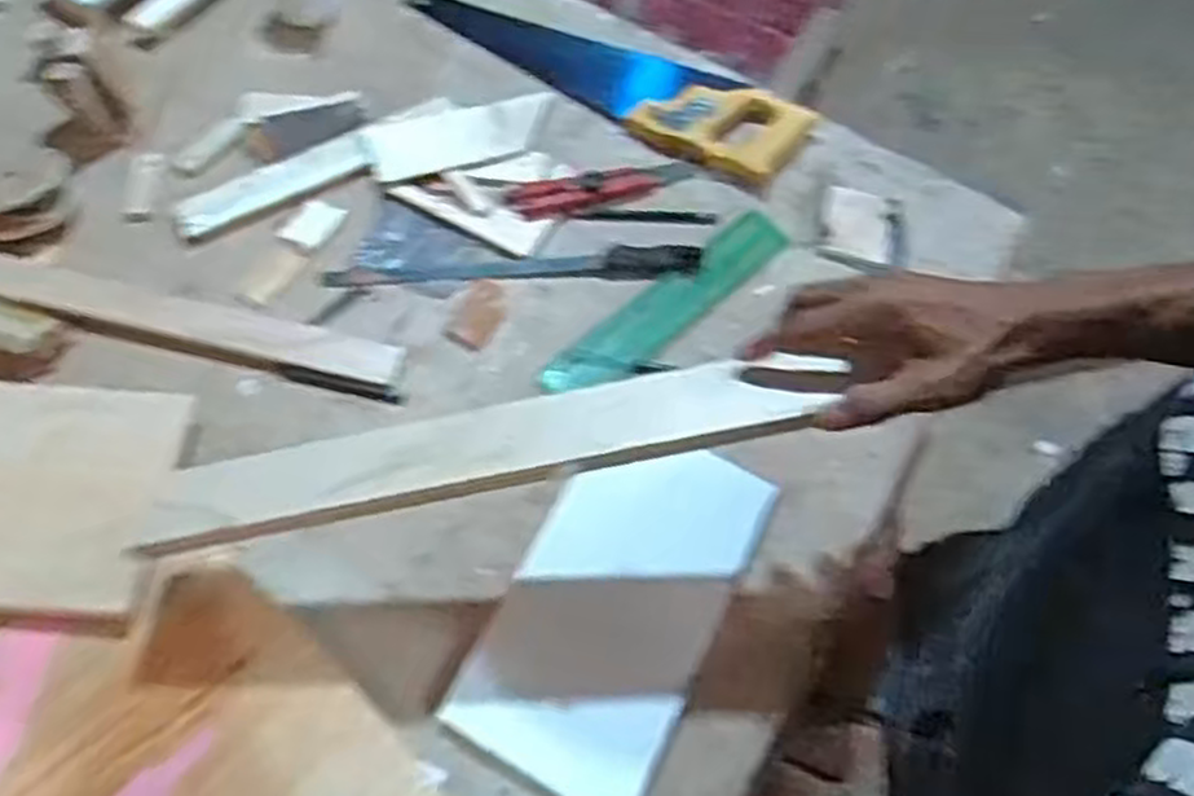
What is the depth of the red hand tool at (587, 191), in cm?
83.7
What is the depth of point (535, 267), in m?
0.80
